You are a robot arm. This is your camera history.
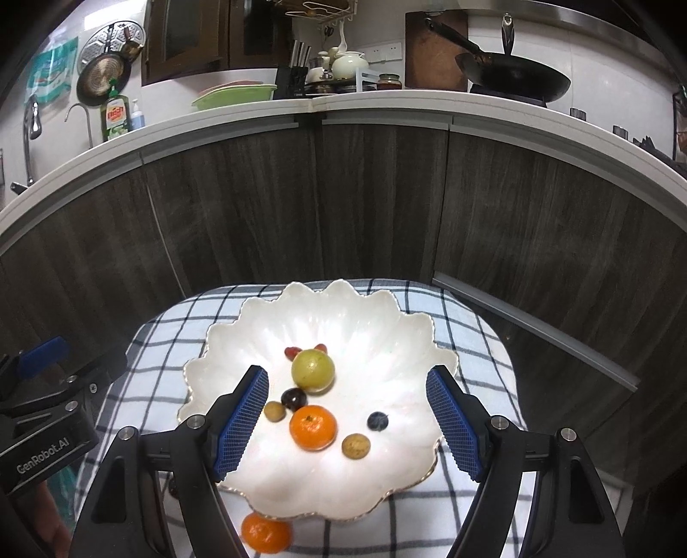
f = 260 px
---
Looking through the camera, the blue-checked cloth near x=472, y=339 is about 34cm away.
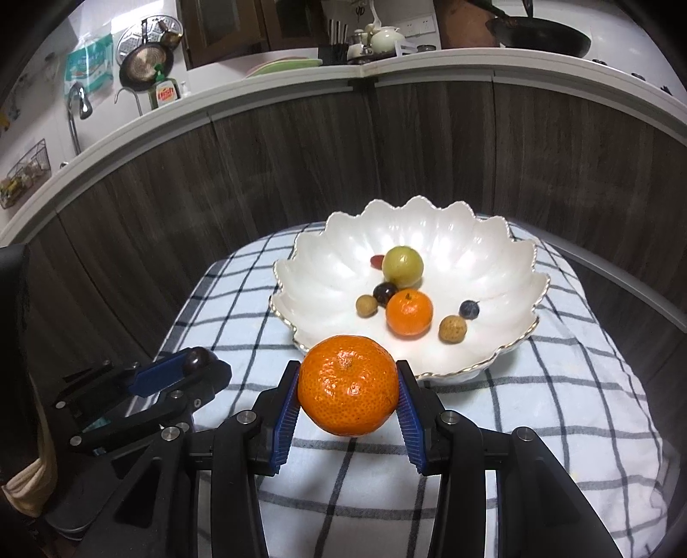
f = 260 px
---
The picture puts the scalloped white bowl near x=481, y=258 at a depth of 30cm.
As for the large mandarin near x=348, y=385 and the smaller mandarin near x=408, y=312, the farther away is the smaller mandarin.
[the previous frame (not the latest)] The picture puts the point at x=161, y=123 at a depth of 32cm.
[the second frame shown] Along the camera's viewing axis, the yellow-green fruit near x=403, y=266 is 28cm out.
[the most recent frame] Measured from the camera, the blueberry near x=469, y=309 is 25cm away.
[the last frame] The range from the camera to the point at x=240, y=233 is 58cm.
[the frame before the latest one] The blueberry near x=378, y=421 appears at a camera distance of 24cm.
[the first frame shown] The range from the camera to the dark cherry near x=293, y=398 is 26cm.
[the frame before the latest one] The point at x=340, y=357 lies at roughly 33cm from the camera.
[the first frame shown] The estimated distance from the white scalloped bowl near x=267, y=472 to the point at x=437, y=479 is 16cm.
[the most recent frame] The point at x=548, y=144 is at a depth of 33cm.
